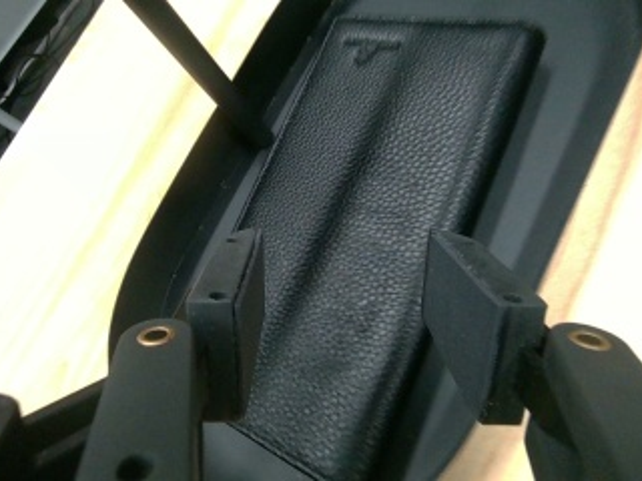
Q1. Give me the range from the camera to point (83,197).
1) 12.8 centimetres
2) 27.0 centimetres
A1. 2)

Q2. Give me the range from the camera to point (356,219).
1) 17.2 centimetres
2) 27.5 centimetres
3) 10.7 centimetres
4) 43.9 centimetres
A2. 1)

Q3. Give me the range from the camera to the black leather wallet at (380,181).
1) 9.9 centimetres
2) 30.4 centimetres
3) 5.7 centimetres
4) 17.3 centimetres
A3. 4)

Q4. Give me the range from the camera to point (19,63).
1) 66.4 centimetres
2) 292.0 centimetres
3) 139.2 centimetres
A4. 3)

